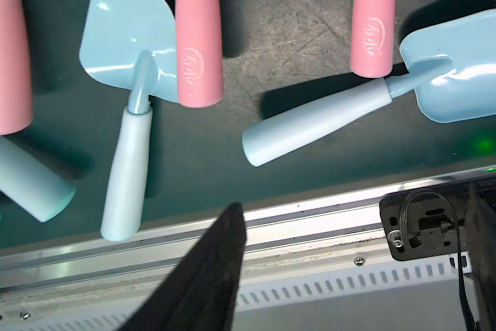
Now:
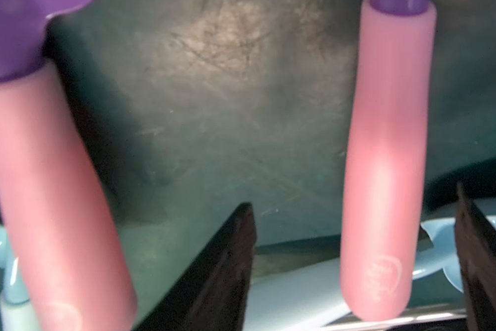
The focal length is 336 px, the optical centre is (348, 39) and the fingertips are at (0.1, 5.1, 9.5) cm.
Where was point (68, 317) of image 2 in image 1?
[197, 61]
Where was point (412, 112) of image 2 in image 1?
out of view
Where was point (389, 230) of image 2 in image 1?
[377, 1]
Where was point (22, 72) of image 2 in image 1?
out of view
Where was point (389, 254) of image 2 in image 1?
[377, 17]
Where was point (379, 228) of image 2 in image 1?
out of view
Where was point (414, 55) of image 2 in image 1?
out of view
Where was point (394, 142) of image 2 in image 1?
out of view
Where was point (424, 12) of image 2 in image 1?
out of view
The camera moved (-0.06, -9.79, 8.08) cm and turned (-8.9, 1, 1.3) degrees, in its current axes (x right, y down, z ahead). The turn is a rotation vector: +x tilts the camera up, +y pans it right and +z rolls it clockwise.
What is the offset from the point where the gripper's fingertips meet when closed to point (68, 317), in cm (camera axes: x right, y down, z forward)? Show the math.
In image 1: (197, 61)
Lens distortion: small
Corrected for the turn = (197, 61) rotated by (8.9, -1, -1.3) degrees = (190, 12)
Disparity in y = 12 - 317 = -305 px
Pixels from centre = 12 - 39 = -27 px
Depth = (focal length * move down - pixels from centre * move ahead) / disparity = (336 * (-9.79) - (-27) * 8.08) / (-305) = (-3289.44 - (-218.16)) / (-305) = -3071.28 / (-305) = 10.1 cm
Right of the camera ~ -8.4 cm
Down from the camera ~ 7.8 cm
Offset = (right, down, depth) - fingertips = (-8.4, 7.8, 10.1) - (0.1, 5.1, 9.5) = (-8.5, 2.7, 0.6) cm
Between the fingers? no
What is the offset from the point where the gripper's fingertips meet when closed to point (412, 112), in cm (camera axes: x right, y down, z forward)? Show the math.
In image 1: out of view, so can't triangulate
Depth ~ 8.2 cm
Right of the camera = (x - centre x) * depth / focal length = (412 - 348) * 8.2 / 336 = 1.6 cm
Down from the camera = (y - centre y) * depth / focal length = (112 - 39) * 8.2 / 336 = 1.8 cm
Offset = (right, down, depth) - fingertips = (1.6, 1.8, 8.2) - (0.1, 5.1, 9.5) = (1.5, -3.3, -1.3) cm
Between the fingers? no
